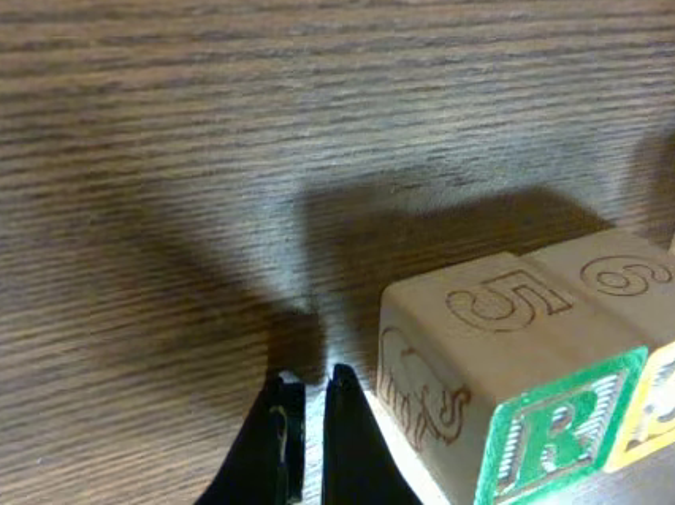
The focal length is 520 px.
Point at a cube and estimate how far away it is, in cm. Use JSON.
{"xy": [509, 369], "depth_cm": 7.4}
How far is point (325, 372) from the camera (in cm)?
9.8
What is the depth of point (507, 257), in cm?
9.9
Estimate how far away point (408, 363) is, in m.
0.09
